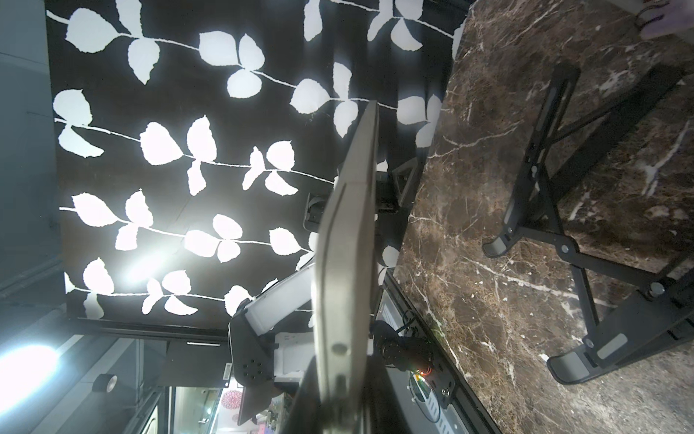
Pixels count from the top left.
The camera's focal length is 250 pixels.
Q: How far is the spot at pixel (152,71) from me, looking through this camera?
[A] 124.7 centimetres
[B] 58.8 centimetres
A: B
Q: If you stretched a string from the spot at pixel (129,91) straight to the spot at pixel (513,297), how long would it be?
[A] 89.6 centimetres
[B] 258.4 centimetres
[C] 152.2 centimetres
[D] 52.8 centimetres
A: A
Q: In three-dimensional space, how far apart are the spot at pixel (66,56) and the spot at pixel (474,322)?
[A] 101.0 centimetres
[B] 205.9 centimetres
[C] 49.5 centimetres
[D] 24.3 centimetres
A: A
Q: The spot at pixel (596,167) is how far from the camera?
[A] 66.4 centimetres
[B] 31.0 centimetres
A: B
